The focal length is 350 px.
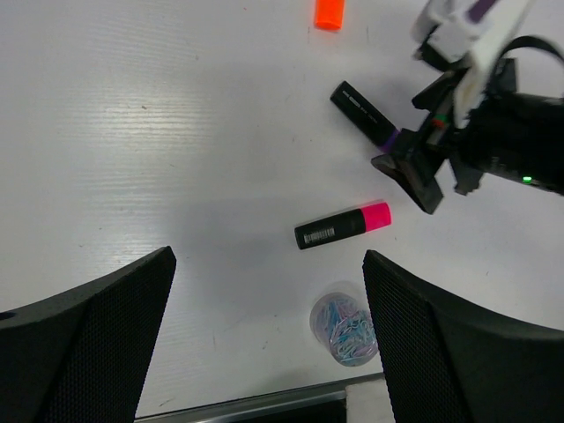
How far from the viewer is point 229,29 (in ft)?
1.02

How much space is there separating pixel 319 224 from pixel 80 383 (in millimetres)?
287

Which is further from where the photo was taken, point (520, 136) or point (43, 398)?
point (520, 136)

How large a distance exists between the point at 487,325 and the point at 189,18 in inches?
12.87

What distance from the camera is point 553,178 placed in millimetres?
208

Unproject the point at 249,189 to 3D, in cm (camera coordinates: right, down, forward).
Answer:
(-3.0, -2.4, 33.8)

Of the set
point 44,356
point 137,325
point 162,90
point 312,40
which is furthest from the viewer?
point 312,40

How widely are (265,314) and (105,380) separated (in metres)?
0.28

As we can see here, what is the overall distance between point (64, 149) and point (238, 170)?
149 mm

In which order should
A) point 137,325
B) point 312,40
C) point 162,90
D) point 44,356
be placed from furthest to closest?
point 312,40, point 162,90, point 137,325, point 44,356

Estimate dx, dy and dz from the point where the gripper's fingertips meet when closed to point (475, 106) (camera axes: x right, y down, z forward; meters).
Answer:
(0.137, -0.090, 0.080)

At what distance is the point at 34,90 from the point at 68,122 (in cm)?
3.3

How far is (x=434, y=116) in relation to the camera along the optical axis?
230 mm

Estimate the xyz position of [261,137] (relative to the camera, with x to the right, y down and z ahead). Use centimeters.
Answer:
(-1.9, -7.4, 33.4)

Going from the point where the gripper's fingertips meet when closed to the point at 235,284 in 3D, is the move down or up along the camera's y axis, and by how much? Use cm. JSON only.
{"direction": "down", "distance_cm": 5.3}

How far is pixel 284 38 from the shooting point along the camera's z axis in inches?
12.87

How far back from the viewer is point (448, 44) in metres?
0.18

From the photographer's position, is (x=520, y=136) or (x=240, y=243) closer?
(x=520, y=136)

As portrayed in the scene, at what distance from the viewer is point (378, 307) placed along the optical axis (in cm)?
12.6

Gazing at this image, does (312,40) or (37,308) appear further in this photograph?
(312,40)

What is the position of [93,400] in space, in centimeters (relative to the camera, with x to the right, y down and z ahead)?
(-4.8, 4.8, 8.8)

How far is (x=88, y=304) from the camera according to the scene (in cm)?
8.6

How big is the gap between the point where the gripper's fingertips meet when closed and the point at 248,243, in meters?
0.20

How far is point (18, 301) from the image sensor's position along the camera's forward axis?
297mm

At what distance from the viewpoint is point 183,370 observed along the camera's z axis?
13.62 inches

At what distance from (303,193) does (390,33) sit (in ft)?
0.62

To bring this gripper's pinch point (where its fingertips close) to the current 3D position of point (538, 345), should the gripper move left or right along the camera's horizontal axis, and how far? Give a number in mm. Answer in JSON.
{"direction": "right", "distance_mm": 42}
